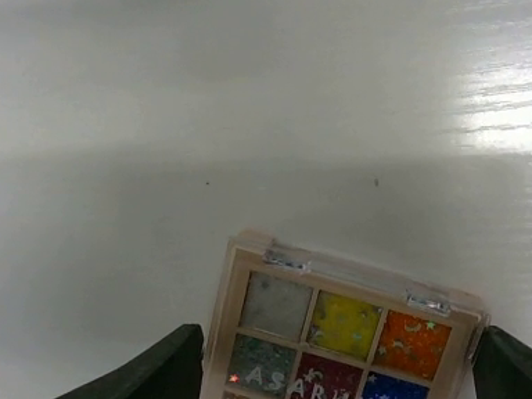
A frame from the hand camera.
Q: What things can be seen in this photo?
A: A multicolour palette, gripper fingers, a white surface
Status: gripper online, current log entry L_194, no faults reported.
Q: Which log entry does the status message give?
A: L_194
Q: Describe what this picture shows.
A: A palette with glittery coloured squares sits between two black gripper fingers over a shiny white surface.
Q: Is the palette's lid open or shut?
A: Shut
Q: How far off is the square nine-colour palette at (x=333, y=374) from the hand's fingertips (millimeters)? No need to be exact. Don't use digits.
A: Eleven millimetres
